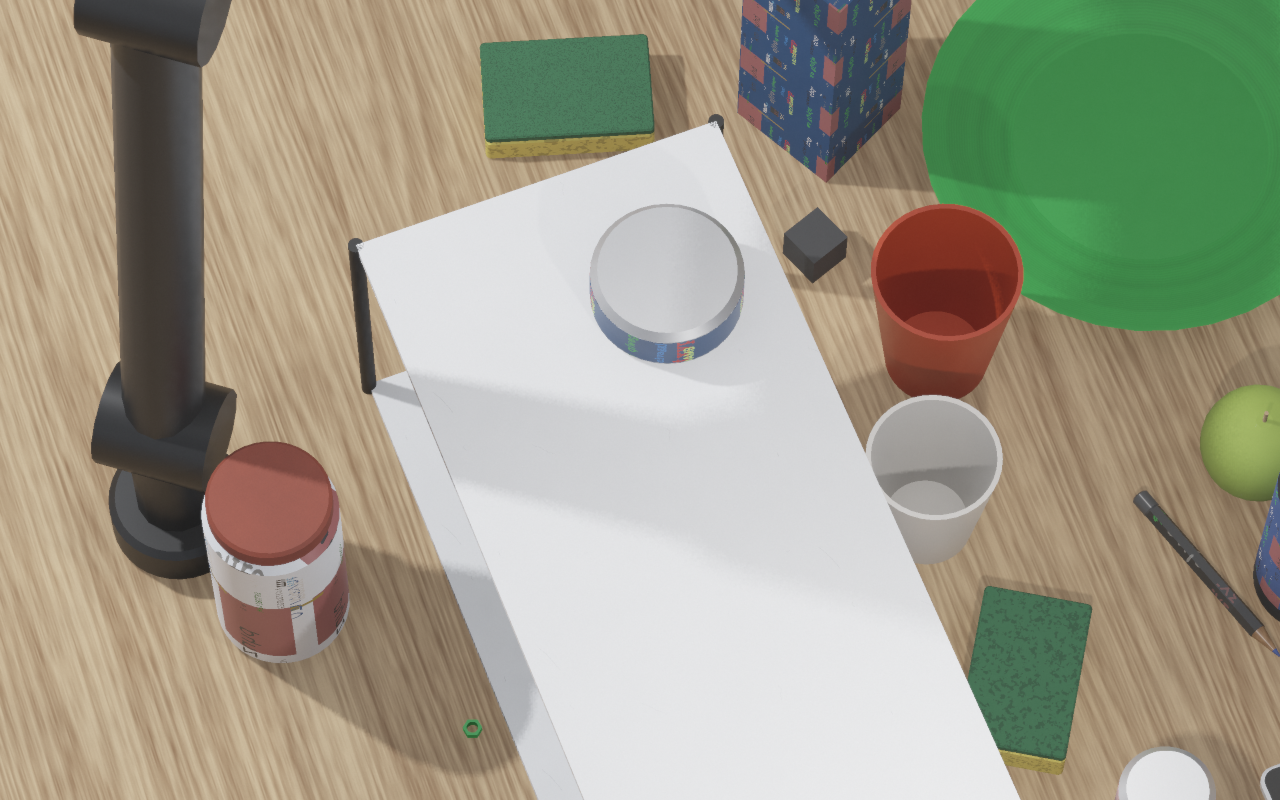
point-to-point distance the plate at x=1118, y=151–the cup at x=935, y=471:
0.8 ft.
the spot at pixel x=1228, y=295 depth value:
10.4 ft.
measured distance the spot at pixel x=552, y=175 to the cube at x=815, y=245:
0.6 ft.
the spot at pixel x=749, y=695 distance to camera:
9.4 ft.
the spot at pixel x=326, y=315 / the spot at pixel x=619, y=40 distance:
0.8 ft.
